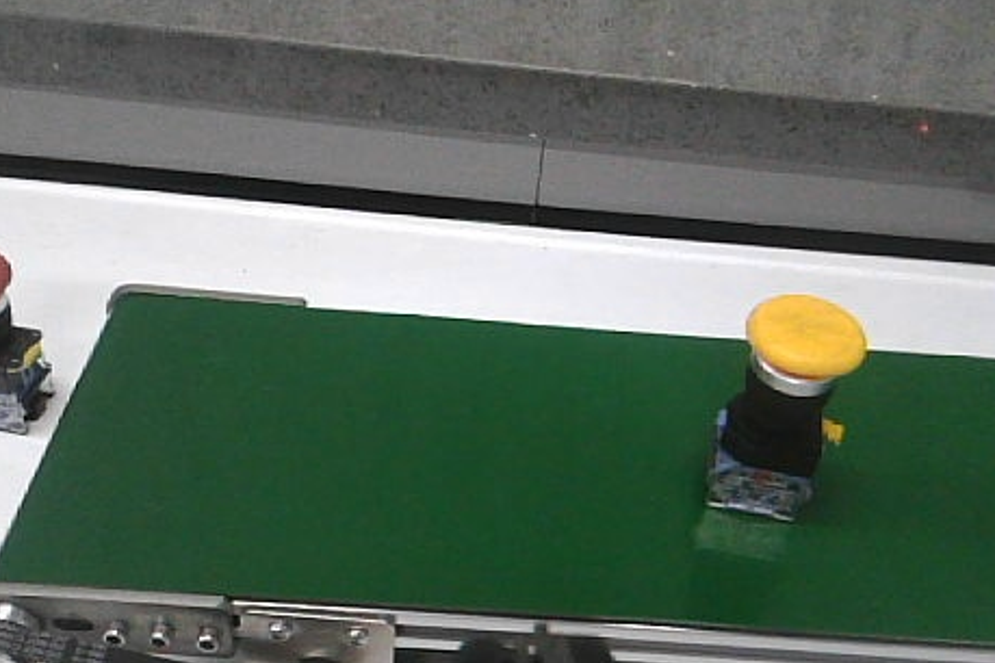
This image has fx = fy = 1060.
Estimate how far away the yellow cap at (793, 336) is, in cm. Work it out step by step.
Actual size ≈ 3.7 cm
Edge pixels: (748, 336), (863, 336)
Size in pixels = 863 - 748 = 115 px
Distance = focal length * actual size / size in pixels = 1060 * 3.7 / 115 = 34.1 cm
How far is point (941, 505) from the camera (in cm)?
39.0
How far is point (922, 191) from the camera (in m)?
0.596
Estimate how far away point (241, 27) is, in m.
0.545
